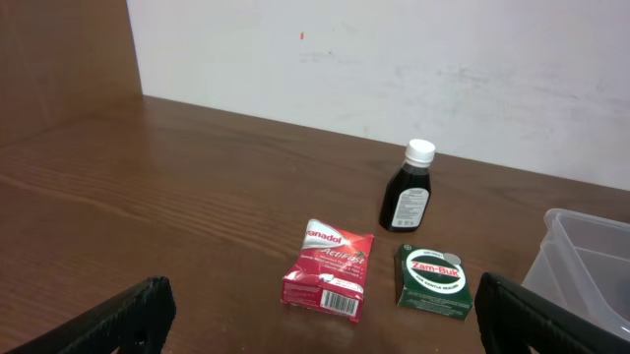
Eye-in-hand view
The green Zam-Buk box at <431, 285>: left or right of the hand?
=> right
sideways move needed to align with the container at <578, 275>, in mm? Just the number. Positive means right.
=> 183
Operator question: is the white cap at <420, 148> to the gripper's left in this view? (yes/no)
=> no
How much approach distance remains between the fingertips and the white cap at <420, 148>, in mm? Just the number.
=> 243
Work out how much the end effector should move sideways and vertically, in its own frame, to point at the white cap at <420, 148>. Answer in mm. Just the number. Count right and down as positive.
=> (108, 48)
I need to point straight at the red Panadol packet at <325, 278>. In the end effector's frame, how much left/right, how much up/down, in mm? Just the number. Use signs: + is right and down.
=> (7, 121)
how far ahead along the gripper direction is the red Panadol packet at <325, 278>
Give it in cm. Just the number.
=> 13.2
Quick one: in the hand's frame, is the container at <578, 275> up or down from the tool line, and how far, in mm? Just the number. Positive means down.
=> 87
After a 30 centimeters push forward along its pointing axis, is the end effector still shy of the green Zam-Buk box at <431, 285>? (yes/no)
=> no
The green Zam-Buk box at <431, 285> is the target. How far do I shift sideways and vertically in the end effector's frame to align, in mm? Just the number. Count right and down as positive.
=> (103, 141)
